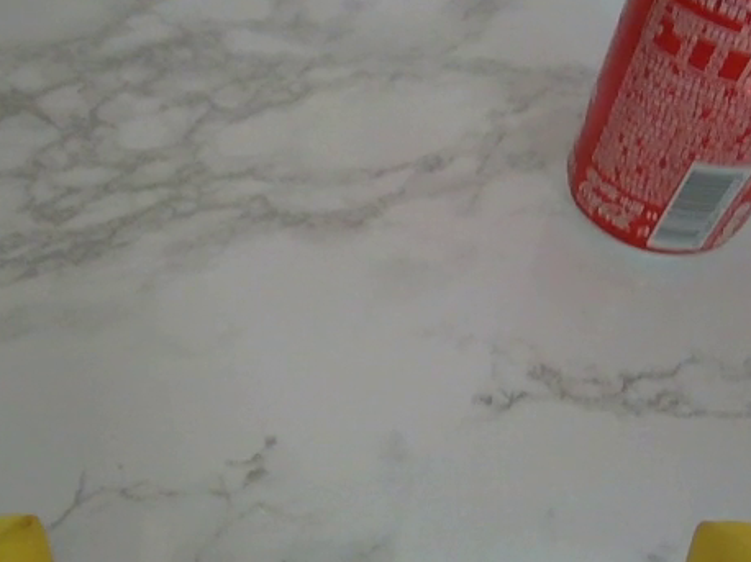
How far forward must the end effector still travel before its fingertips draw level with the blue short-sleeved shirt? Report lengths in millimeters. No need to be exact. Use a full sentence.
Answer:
I can't answer that: there isn't a blue short-sleeved shirt in the photo.
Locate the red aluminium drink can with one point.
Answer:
x=720, y=69
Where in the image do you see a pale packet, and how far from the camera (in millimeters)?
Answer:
I can't answer that: there isn't a pale packet in the photo.
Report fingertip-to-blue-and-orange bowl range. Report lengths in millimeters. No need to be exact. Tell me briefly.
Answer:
I can't spot any blue-and-orange bowl.
